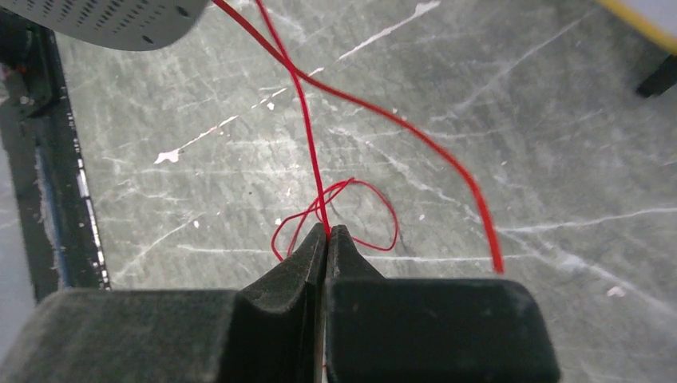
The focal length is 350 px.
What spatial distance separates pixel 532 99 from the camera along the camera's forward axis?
0.865ft

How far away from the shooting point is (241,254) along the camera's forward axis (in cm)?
33.4

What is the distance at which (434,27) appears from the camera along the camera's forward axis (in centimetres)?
29.2

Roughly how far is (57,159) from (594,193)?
568mm

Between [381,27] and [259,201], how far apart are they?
0.640ft

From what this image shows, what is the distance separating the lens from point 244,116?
34.6 centimetres

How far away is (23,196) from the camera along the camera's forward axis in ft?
1.438

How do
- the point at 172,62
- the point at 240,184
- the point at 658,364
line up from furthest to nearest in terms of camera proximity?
the point at 172,62
the point at 240,184
the point at 658,364

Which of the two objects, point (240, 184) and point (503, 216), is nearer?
point (503, 216)

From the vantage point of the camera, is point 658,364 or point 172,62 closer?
point 658,364

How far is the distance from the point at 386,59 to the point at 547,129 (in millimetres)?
142

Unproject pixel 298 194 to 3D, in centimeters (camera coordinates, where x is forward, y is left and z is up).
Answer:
(32.0, 4.3, -0.4)

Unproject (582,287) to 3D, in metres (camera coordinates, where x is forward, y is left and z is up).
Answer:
(0.244, -0.169, -0.069)

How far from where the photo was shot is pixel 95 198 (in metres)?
0.404

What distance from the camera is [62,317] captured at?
3.2cm

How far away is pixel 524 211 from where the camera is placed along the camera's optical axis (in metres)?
0.259

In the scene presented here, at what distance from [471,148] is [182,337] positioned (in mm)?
274
